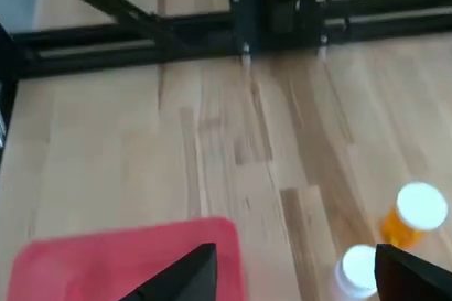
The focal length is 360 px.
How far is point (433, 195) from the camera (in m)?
0.32
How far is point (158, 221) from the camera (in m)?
0.38
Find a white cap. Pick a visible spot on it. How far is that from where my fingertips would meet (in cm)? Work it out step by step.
Where the fingertips would meet: at (300, 256), depth ≈ 10.9 cm
White cap: at (421, 204), depth ≈ 31.8 cm
Ahead = object depth − fingertip depth = 31.8 − 10.9 = 20.9 cm
Right of the fingertips ≈ 12.8 cm
Down from the fingertips ≈ -1.0 cm
Total distance = √(ahead² + right² + down²) = √(20.9² + 12.8² + (-1.0)²) = 24.5 cm
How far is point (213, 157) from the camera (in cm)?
42.2
